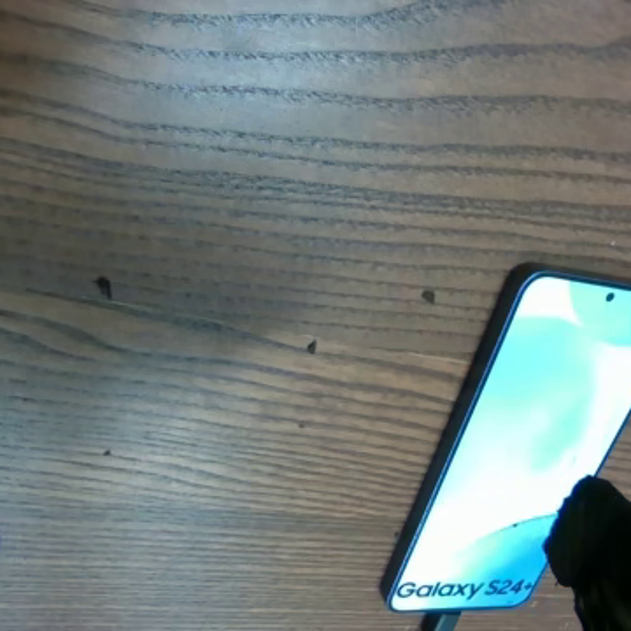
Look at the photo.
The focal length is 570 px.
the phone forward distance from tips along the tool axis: 108 millimetres
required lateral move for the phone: right
